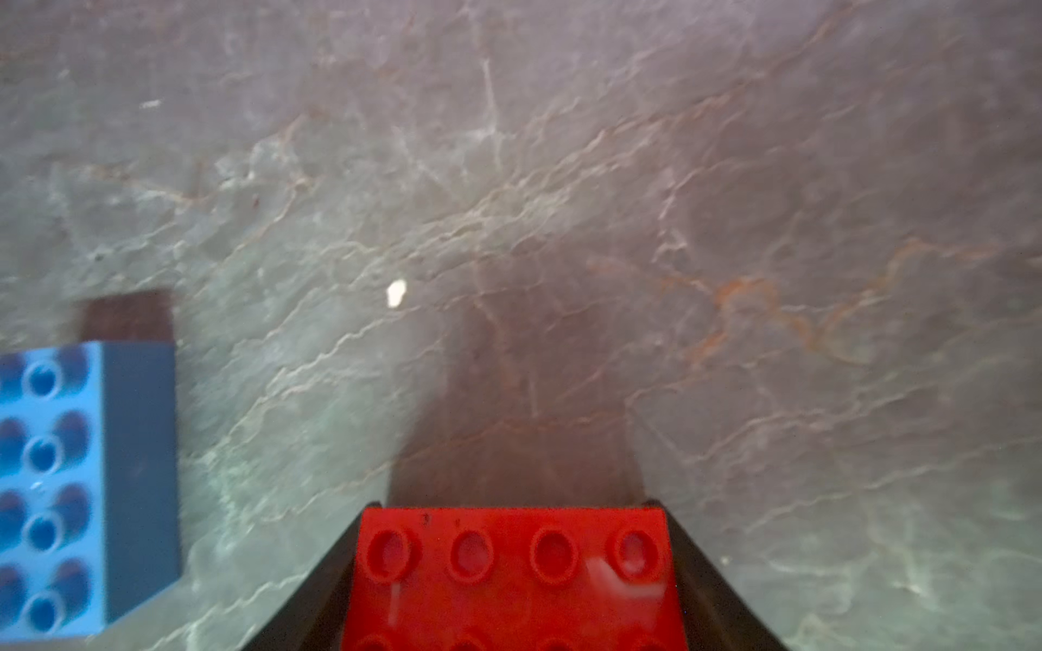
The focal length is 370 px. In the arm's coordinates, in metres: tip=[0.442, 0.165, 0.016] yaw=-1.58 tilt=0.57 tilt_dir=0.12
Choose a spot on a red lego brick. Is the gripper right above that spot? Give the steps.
Red lego brick: pixel (468, 579)
Spot straight below the gripper: (516, 526)
Offset right in the picture ≈ -0.006 m
Offset up in the picture ≈ 0.002 m
Picture right, in the arm's axes = (cos(yaw), sin(yaw)) = (cos(-1.58), sin(-1.58)) = (-0.009, -1.000)
Picture up, in the arm's axes = (-sin(yaw), cos(yaw)) = (1.000, -0.009)
Move = offset right × picture right + offset up × picture up = -0.006 × (-0.009, -1.000) + 0.002 × (1.000, -0.009) = (0.002, 0.006) m
New position = tip + move = (0.442, 0.165) + (0.002, 0.006) = (0.444, 0.171) m
Distance to move = √(0.002² + 0.006²) = 0.006 m
Lined up (within 0.02 m)? 0.006 < 0.02, so yes
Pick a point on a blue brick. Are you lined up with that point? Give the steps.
Blue brick: pixel (88, 446)
Spot straight below the gripper: (516, 526)
Offset right in the picture ≈ -0.103 m
Offset up in the picture ≈ 0.020 m
Picture right, in the arm's axes = (cos(yaw), sin(yaw)) = (cos(-1.58), sin(-1.58)) = (-0.009, -1.000)
Picture up, in the arm's axes = (-sin(yaw), cos(yaw)) = (1.000, -0.009)
Move = offset right × picture right + offset up × picture up = -0.103 × (-0.009, -1.000) + 0.020 × (1.000, -0.009) = (0.021, 0.103) m
New position = tip + move = (0.442, 0.165) + (0.021, 0.103) = (0.463, 0.268) m
Distance to move = √(0.021² + 0.103²) = 0.105 m
Lined up (within 0.02 m)? 0.105 ≥ 0.02, so no
